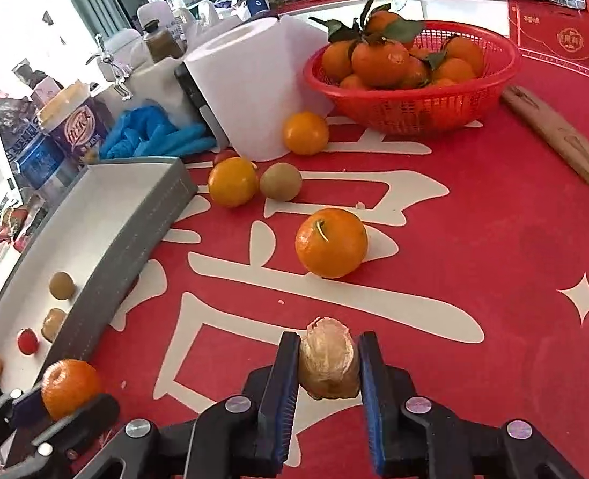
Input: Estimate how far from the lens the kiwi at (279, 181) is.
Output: 20.9 centimeters.
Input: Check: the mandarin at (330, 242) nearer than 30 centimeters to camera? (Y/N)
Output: Y.
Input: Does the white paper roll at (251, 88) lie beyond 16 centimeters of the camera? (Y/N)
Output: Y.
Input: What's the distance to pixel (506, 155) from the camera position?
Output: 18.3 centimeters.
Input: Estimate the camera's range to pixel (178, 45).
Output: 27.8 centimeters.
